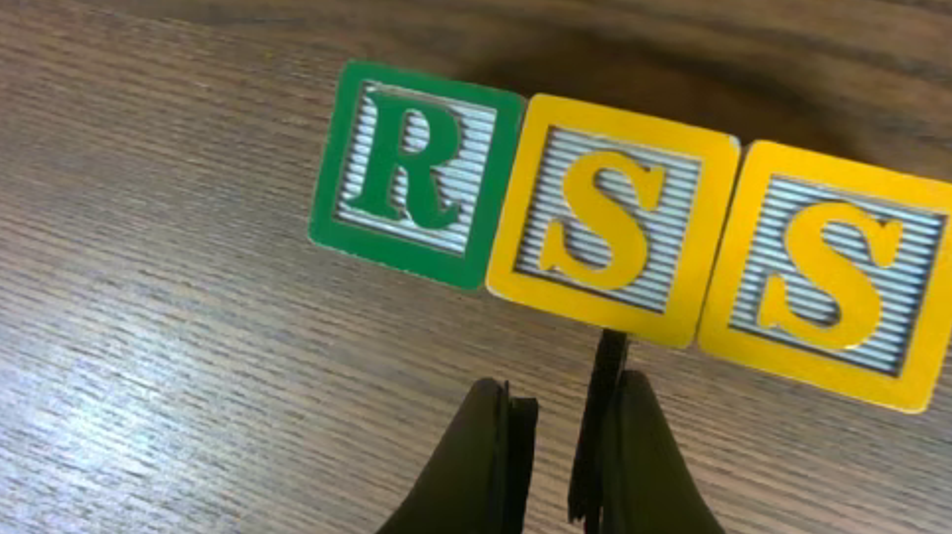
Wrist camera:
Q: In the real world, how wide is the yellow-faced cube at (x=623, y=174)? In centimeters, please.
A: Around 3.0 centimeters across.
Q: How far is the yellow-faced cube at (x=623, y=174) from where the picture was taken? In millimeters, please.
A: 90 millimeters from the camera.
